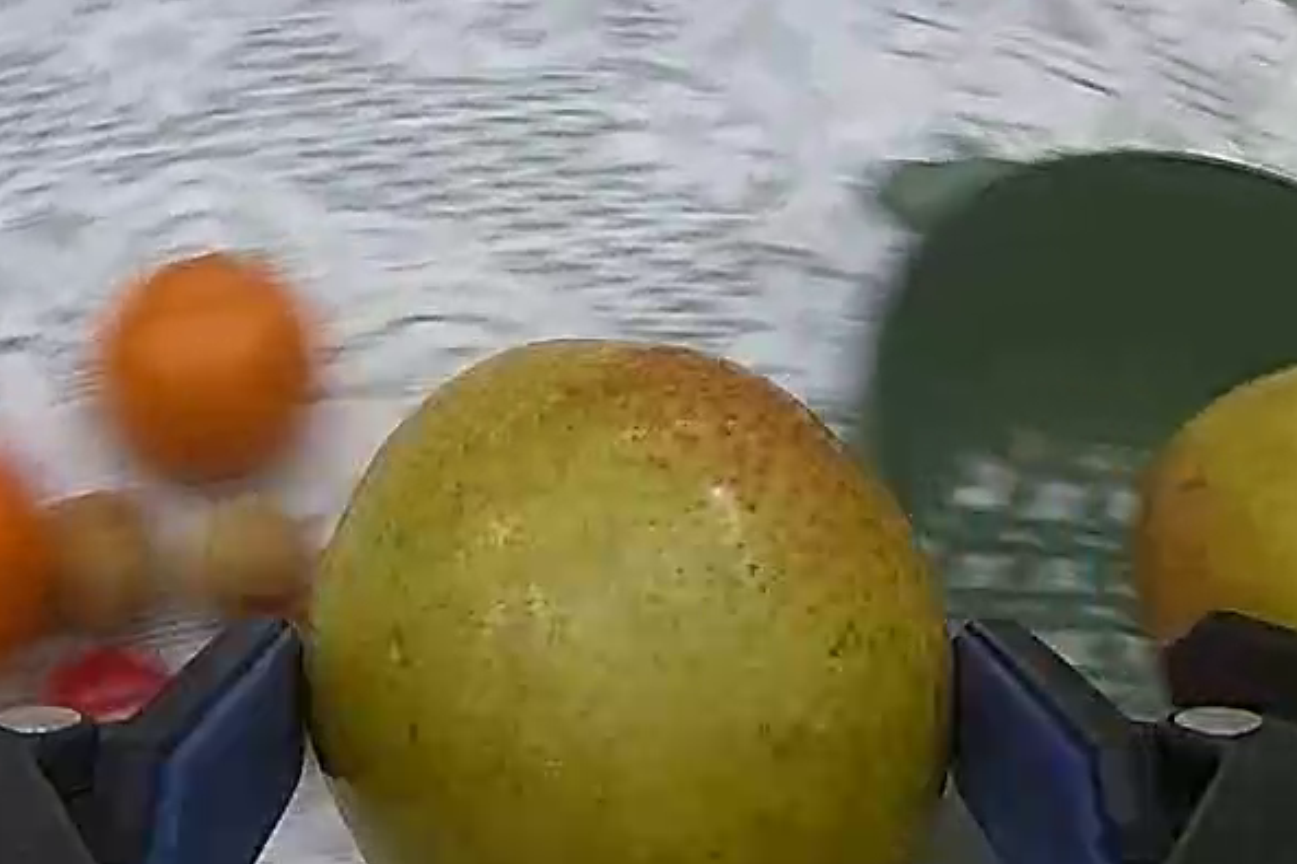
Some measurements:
Prompt: Looking at the fruit located at (626, 650), would the orange located at (200, 353) have to come closer to the camera or go farther from it to end up there?
Response: closer

Prompt: Does the fruit located at (626, 650) have to move farther from or closer to the camera to get to the green colander?
Response: farther

Prompt: one word, left or right: which side of the orange located at (200, 353) is the green colander on in the picture?
Response: right

Prompt: Robot gripper fingers open to 2.6 cm: is the orange located at (200, 353) too wide to fit between them? (yes/no)
Response: Yes.

Prompt: Getting the fruit located at (626, 650) to the green colander means moving it which way on screen, right or left?
Response: right

Prompt: The green colander doesn't move. Which direction in the frame, up or down, does the fruit located at (626, 650) have to travel to reach it?
Response: up

